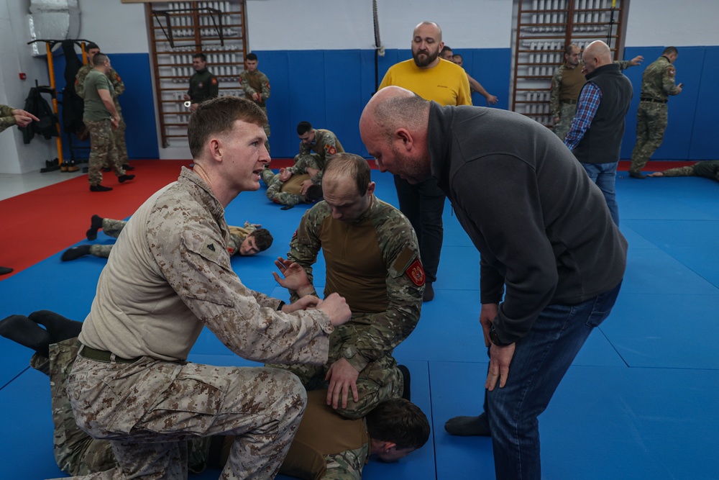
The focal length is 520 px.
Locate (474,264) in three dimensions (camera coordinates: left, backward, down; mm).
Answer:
(-1066, -4828, 226)

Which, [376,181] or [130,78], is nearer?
[376,181]

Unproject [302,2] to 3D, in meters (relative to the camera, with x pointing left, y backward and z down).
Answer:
(1.09, -9.98, -4.53)

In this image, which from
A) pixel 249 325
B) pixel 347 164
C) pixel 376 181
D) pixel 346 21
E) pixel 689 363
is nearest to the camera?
pixel 249 325

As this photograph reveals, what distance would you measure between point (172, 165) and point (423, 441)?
9176 millimetres

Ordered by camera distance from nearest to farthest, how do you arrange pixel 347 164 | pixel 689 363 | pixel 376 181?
pixel 347 164 → pixel 689 363 → pixel 376 181

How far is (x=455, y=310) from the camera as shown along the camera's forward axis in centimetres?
383

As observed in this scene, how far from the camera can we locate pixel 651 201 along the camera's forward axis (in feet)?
22.8

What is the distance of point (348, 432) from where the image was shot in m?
2.24

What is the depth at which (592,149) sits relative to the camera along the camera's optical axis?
468 cm

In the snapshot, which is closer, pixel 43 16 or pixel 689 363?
pixel 689 363

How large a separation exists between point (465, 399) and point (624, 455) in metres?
0.77

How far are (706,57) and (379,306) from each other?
9.75 m

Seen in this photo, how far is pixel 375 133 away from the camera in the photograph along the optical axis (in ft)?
5.66

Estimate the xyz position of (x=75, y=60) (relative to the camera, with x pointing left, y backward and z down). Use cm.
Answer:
(507, -934, -320)

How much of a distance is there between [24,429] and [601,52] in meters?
4.89

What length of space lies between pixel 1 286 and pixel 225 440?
3161 millimetres

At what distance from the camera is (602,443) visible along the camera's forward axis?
2.42m

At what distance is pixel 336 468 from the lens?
6.79 feet

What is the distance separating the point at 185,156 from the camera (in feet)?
35.7

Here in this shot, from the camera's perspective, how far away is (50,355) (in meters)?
2.27

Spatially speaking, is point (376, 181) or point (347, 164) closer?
point (347, 164)

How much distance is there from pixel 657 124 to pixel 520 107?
2.66 meters
